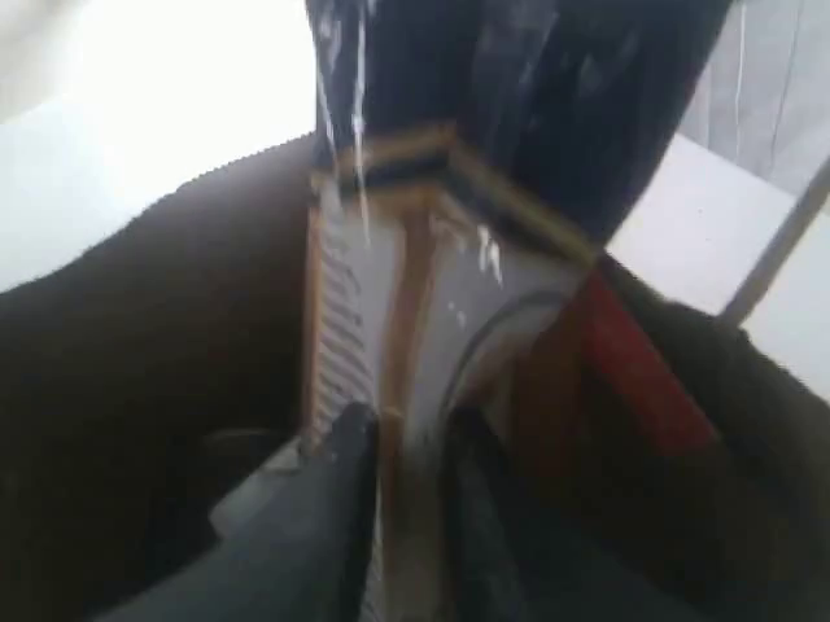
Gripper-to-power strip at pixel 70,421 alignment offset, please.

Not visible.

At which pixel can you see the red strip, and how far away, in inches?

642,369, 5.2 inches

